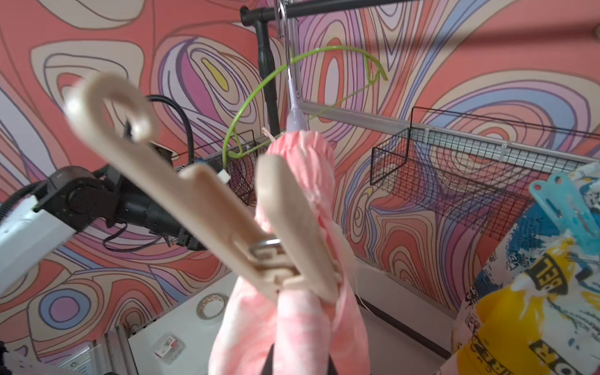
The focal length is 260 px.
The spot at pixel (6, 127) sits 51 centimetres from the camera.
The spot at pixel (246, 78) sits 82 centimetres from the camera.
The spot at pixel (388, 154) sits 76 centimetres from the camera.
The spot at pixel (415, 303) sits 77 centimetres from the camera.
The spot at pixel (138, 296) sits 78 centimetres from the camera.
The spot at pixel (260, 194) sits 6 centimetres from the camera.
